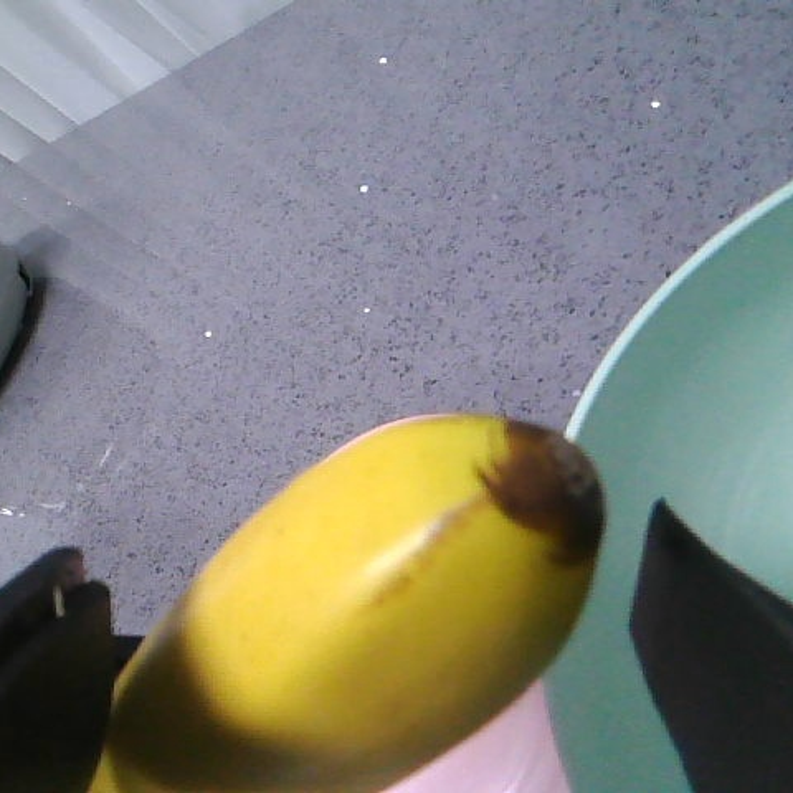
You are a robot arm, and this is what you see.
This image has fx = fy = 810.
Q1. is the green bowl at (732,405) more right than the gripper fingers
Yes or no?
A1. yes

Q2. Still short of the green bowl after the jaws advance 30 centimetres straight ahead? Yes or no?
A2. no

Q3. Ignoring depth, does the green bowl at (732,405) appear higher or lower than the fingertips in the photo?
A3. higher

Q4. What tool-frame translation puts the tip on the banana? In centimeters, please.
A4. right by 0.3 centimetres, up by 2.2 centimetres, back by 2.8 centimetres

